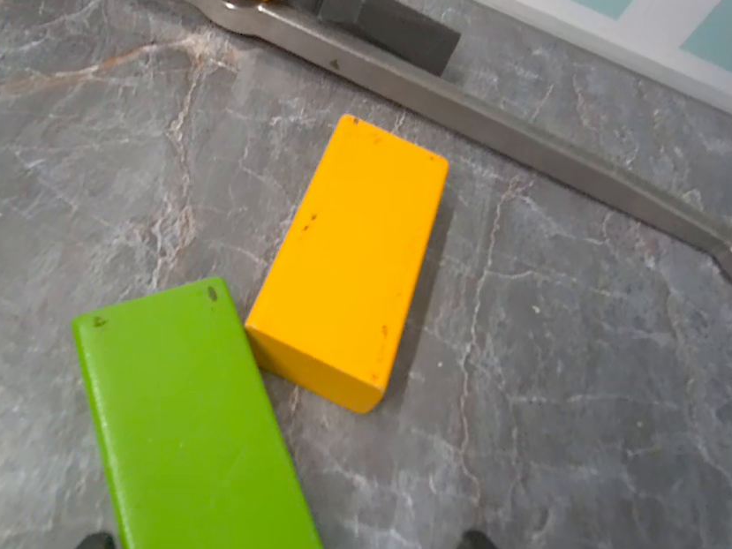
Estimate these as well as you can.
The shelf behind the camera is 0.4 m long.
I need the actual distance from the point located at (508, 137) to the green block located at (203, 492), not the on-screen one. The distance from the point located at (508, 137) to the green block located at (203, 492) is 120 mm.
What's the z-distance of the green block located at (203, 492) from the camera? In this image, the depth of the green block located at (203, 492) is roughly 95 mm.
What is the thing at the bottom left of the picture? It is a green rectangular block.
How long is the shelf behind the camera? 0.4 m
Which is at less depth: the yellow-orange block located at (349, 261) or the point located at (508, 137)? Checking the yellow-orange block located at (349, 261) against the point located at (508, 137), the one with less depth is the yellow-orange block.
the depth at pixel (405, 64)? The distance between the camera and pixel (405, 64) comes out to 166 mm.
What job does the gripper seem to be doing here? Picking up or arranging blocks
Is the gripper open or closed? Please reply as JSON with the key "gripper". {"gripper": "open"}
